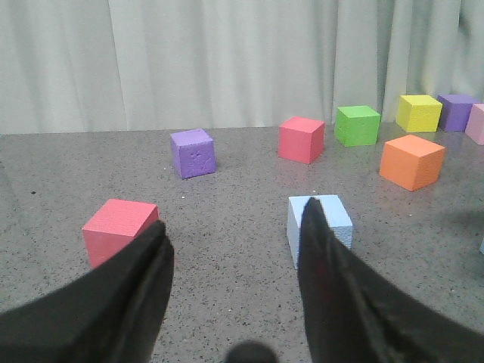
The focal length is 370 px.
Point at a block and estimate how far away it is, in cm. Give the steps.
Pixel: (412, 159)
Opposite edges: (383, 152), (438, 172)
Size in pixels = sqrt((438 - 383)^2 + (172 - 152)^2) = 59 px
Real size: about 8.7 cm
Distance from the camera = focal length * real size / size in pixels = 370 * 8.7 / 59 = 54.6 cm
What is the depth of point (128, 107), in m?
0.783
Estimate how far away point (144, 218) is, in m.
0.412
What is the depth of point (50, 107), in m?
0.783
